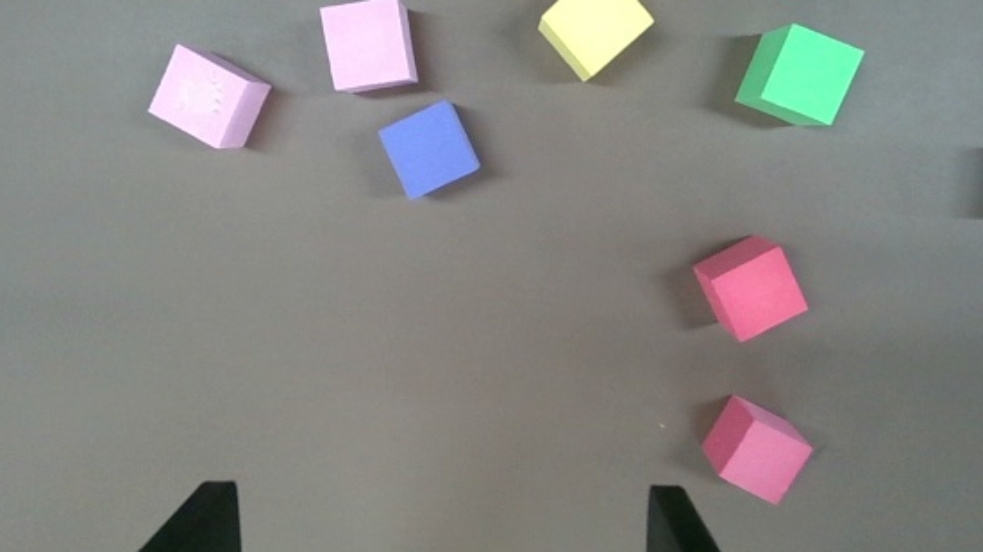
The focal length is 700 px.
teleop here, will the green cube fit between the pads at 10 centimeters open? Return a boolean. true
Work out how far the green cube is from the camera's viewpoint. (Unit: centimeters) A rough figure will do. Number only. 53
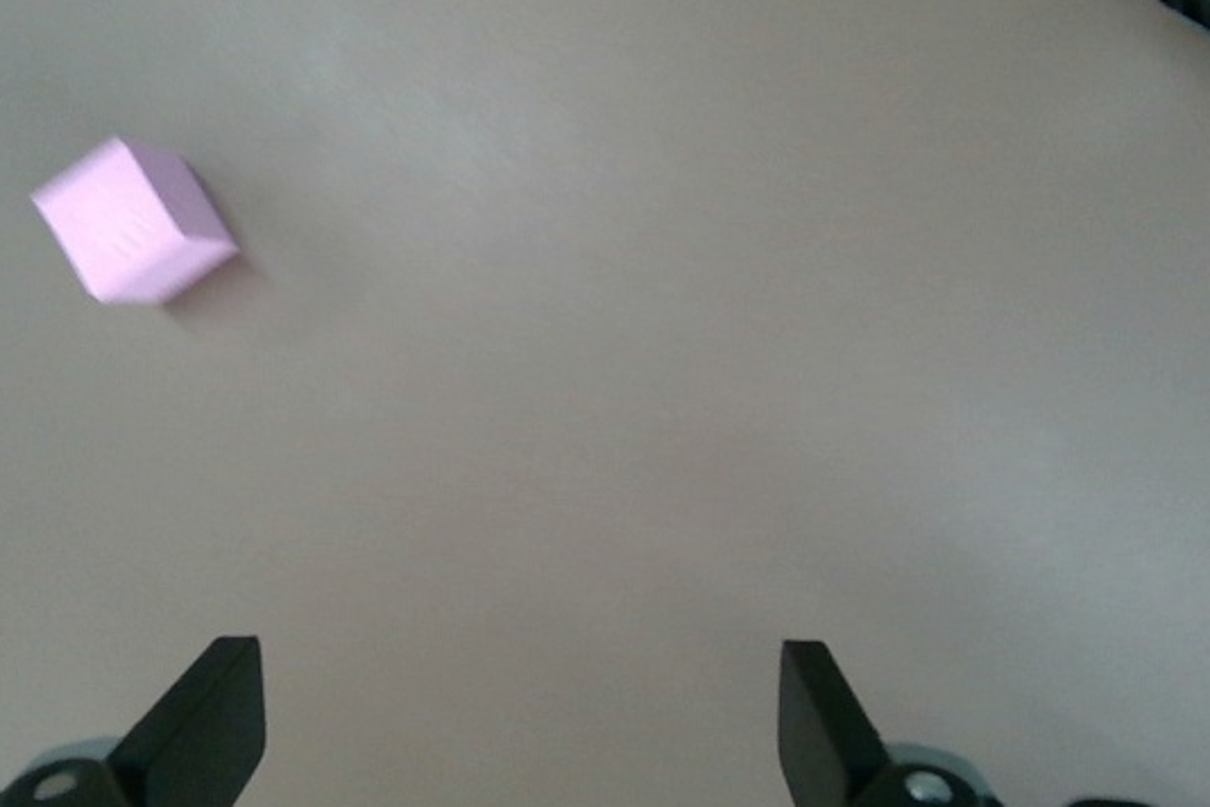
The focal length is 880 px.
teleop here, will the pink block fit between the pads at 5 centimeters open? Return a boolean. false
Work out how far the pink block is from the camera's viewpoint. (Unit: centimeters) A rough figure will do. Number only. 46
